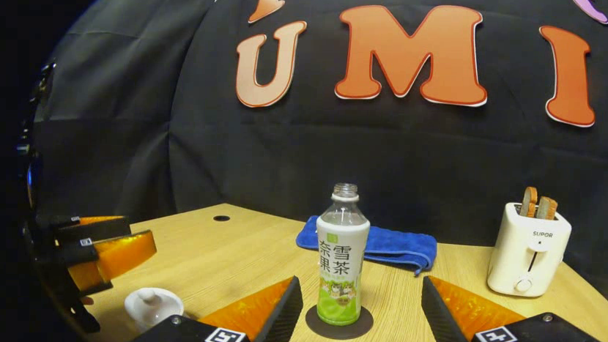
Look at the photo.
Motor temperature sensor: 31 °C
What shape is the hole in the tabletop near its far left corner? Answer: The hole looks round.
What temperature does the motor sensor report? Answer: The motor sensor reports 31 °C.
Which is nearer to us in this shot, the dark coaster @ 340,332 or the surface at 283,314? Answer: surface at 283,314
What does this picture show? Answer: A drink bottle, a blue cloth, a white toaster and a small white object sit on a wooden table in front of a black backdrop with big letters, with gripper parts in the foreground.
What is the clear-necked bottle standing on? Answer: A dark coaster
